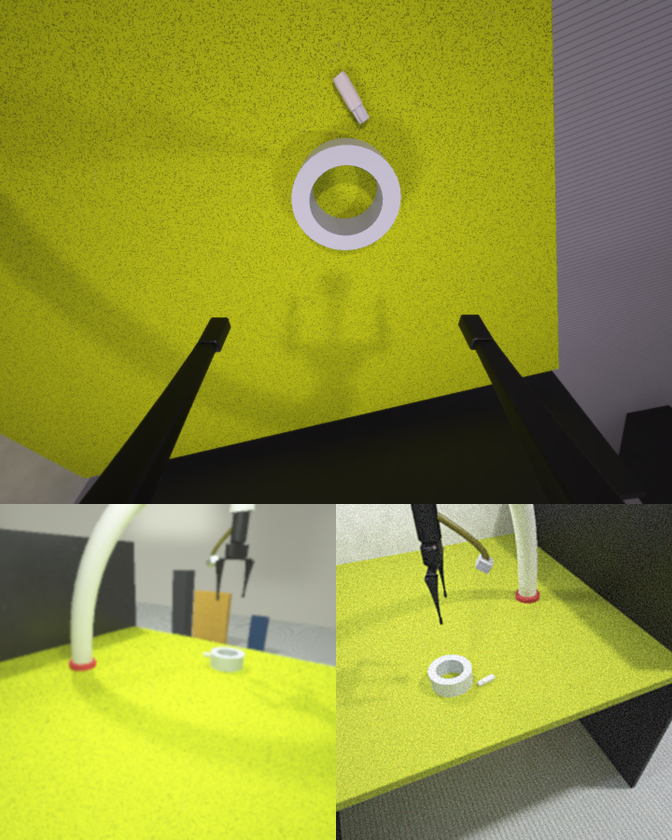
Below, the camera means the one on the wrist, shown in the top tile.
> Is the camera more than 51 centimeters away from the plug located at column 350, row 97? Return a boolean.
False
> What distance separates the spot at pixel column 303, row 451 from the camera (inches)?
About 23.9 inches.
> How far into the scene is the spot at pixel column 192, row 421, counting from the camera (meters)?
About 0.570 meters.
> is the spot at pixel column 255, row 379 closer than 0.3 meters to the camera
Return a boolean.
False
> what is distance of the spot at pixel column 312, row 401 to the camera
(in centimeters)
About 53.4 centimeters.
